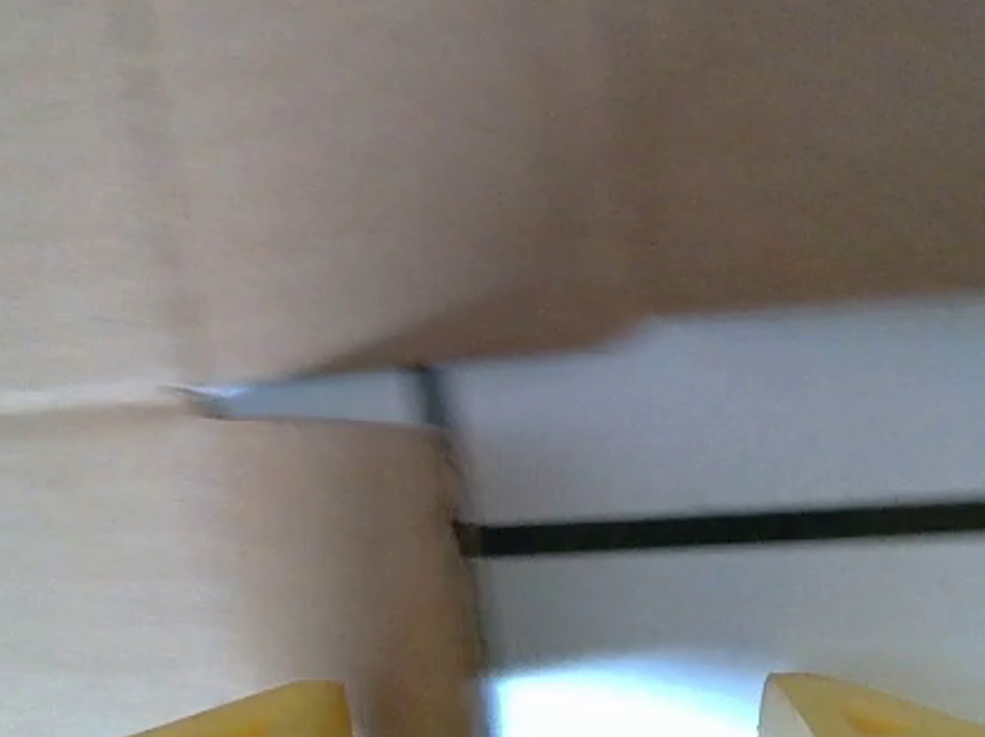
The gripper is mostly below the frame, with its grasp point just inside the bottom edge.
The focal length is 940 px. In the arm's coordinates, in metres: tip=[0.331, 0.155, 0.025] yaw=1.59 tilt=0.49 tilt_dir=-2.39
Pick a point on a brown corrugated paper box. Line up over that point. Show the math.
Brown corrugated paper box: at (448, 77)
Where the gripper would land: (590, 681)
Gap right in the image ~ -0.014 m
Gap up in the image ~ 0.066 m
Image right, in the arm's axes = (cos(yaw), sin(yaw)) = (cos(1.59), sin(1.59)) = (-0.019, 1.000)
Image up, in the arm's axes = (-sin(yaw), cos(yaw)) = (-1.000, -0.019)
Move = gap right * image right + gap up * image up = -0.014 * (-0.019, 1.000) + 0.066 * (-1.000, -0.019) = (-0.066, -0.015) m
Goal = tip + move = (0.331, 0.155) + (-0.066, -0.015) = (0.265, 0.140) m
Length of the move = sqrt((-0.066)**2 + (-0.015)**2) = 0.068 m
Lined up to begin with (within 0.02 m)? 0.068 >= 0.02, so no
